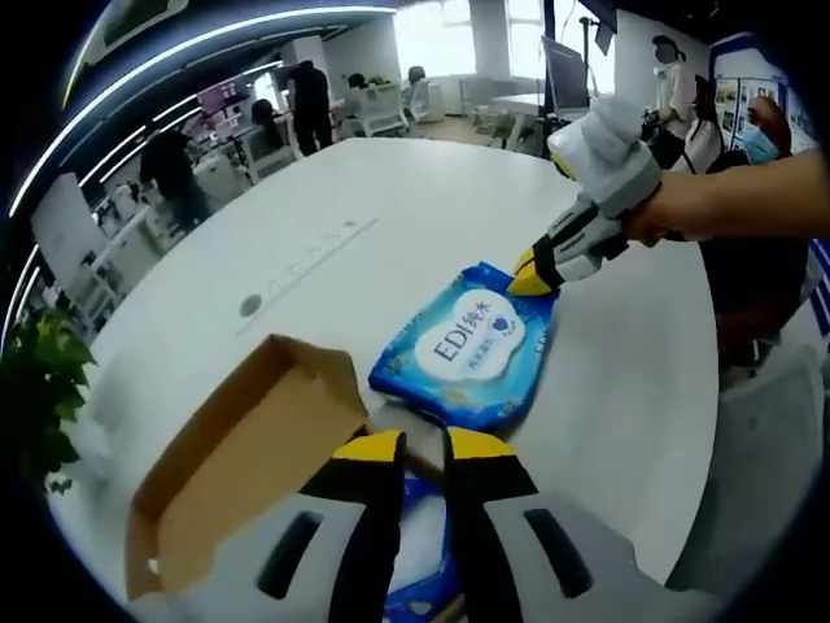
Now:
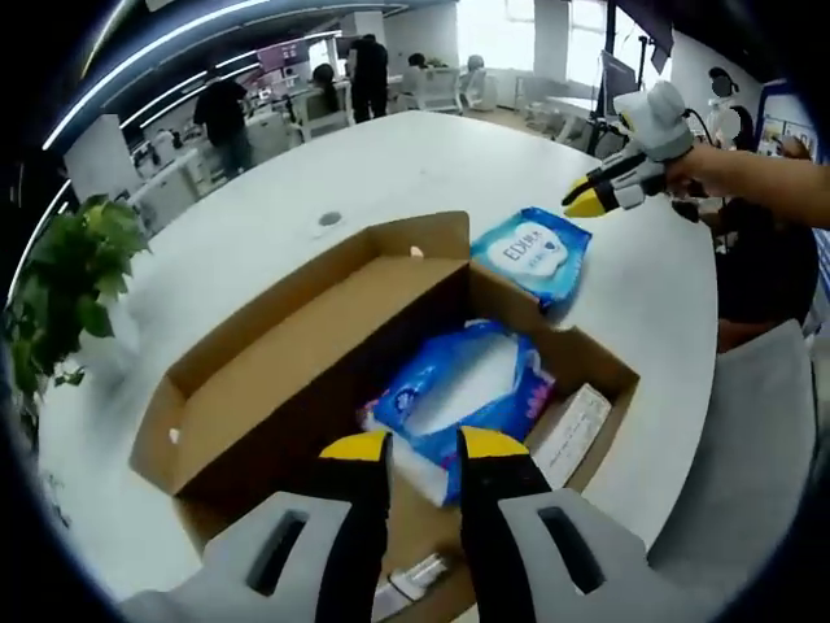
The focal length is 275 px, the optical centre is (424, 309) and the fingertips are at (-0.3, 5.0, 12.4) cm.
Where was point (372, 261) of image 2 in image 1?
[286, 374]
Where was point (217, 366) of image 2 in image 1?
[173, 492]
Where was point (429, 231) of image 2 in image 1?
[321, 367]
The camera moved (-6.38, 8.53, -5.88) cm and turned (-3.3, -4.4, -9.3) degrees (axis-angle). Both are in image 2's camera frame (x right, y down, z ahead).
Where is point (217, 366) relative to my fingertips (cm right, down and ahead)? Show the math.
In image 1: (173, 492)
Lens distortion: too large to triangulate
Depth ≈ 22.8 cm
Right of the camera ≈ -22.3 cm
Down from the camera ≈ 6.2 cm
From the fingertips = (right, down, depth) - fingertips = (-22.3, 6.2, 22.8) - (-0.3, 5.0, 12.4) = (-22.0, 1.2, 10.4) cm
Would the fingertips close on that exact spot? no
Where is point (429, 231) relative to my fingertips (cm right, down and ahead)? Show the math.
In image 1: (321, 367)
Lens distortion: small
Corrected for the turn = (321, 367) rotated by (3.3, 4.4, 9.3) degrees = (339, 334)
Disparity in y = 334 - 231 = 103 px
Pixels from centre = 334 - 309 = 25 px
Depth = (focal length × move down - pixels from centre × move ahead) / disparity = (275 × 8.53 - 25 × (-5.88)) / 103 = (2345.75 - (-147)) / 103 = 2492.75 / 103 = 24.2 cm
Right of the camera ≈ 0.5 cm
Down from the camera ≈ -7.1 cm
From the fingertips = (right, down, depth) - fingertips = (0.5, -7.1, 24.2) - (-0.3, 5.0, 12.4) = (0.8, -12.1, 11.8) cm
Would the fingertips close on that exact spot? no
